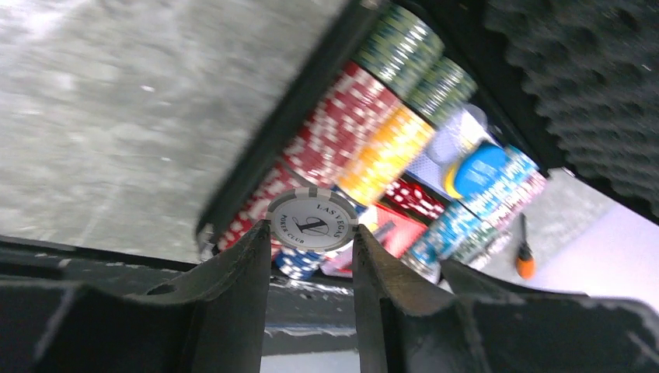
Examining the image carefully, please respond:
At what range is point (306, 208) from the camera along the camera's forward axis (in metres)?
0.137

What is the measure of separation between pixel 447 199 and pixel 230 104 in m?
0.208

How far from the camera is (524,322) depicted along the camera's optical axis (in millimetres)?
32

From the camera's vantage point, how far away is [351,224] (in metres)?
0.143

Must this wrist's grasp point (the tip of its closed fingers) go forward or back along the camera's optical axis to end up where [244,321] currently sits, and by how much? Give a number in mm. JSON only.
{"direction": "back", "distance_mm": 64}

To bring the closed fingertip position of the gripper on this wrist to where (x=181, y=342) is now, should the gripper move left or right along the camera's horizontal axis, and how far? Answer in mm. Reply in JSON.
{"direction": "left", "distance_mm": 17}

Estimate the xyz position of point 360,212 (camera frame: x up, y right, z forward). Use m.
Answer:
(-0.017, 0.023, 0.234)

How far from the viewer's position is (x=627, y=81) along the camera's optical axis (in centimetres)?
14.9

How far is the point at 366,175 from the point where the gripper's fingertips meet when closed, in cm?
7.8

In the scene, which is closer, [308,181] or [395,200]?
[308,181]

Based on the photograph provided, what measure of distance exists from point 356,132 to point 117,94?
0.411ft

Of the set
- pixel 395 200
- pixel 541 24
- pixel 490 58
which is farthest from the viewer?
pixel 395 200

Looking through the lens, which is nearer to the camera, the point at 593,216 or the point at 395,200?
the point at 395,200

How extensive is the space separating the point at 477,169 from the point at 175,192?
229 mm

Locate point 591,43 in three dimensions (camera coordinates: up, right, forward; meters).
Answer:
(0.062, 0.112, 0.142)

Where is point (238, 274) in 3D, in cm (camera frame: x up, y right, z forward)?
(-2.2, -2.3, 8.5)

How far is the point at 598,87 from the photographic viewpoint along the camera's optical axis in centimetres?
17.0

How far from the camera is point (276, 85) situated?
202 mm

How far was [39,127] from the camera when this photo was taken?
164 mm

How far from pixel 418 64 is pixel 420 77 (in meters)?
0.012

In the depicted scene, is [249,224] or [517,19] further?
[249,224]

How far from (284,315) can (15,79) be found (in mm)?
302

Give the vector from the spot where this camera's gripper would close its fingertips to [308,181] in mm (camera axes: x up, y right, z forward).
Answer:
(22, -5, 45)

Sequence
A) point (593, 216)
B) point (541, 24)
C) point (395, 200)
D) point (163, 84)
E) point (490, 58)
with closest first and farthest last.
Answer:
1. point (541, 24)
2. point (163, 84)
3. point (490, 58)
4. point (395, 200)
5. point (593, 216)

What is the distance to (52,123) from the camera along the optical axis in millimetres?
165

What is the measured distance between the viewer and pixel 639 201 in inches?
11.26

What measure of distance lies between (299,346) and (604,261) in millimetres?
612
